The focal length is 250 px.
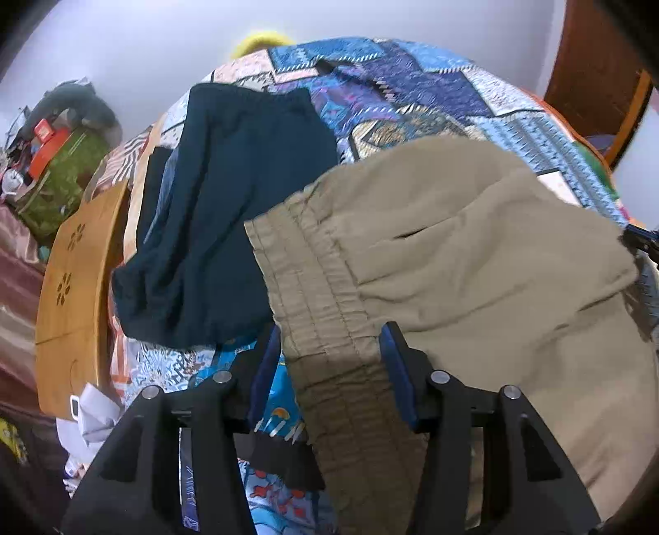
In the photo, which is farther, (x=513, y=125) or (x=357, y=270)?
(x=513, y=125)

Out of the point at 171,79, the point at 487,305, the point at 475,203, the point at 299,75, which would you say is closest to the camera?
the point at 487,305

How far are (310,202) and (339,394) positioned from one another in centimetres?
12.5

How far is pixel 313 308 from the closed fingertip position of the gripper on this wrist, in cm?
1.5

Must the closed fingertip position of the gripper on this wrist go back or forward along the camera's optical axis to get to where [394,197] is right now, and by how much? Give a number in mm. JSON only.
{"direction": "forward", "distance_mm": 43}

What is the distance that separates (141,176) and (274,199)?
0.333 meters

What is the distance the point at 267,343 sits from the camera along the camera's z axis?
3.82 inches

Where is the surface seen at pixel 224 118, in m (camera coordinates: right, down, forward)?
(-0.129, -0.178, 0.251)

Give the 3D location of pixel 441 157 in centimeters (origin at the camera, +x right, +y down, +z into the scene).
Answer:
(10.0, -9.7, 19.7)

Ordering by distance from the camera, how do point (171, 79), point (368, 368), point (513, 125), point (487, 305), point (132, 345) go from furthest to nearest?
point (171, 79) > point (513, 125) > point (132, 345) > point (487, 305) > point (368, 368)

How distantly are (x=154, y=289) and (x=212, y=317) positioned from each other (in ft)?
0.206

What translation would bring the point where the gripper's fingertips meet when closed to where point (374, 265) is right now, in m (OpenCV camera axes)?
(0.026, -0.034, 0.014)

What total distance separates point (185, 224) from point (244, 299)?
0.097 meters

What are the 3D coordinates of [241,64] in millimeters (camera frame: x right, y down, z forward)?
(-198, -446, 404)

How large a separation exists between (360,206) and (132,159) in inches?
28.12

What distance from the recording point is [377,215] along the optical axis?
165 mm

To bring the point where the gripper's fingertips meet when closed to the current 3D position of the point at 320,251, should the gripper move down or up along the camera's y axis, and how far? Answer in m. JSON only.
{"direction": "up", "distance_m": 0.043}

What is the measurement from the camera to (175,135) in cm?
36.4

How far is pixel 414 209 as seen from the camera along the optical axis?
166mm

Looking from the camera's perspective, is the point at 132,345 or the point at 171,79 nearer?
the point at 132,345

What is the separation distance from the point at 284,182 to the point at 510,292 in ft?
0.746

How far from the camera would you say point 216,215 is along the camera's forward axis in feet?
0.759

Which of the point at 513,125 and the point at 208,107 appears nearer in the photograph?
the point at 208,107

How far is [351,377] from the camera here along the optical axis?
0.110 m

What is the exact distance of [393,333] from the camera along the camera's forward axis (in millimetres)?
102

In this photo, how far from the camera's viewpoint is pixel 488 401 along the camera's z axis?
0.199ft

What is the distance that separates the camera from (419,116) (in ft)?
0.857
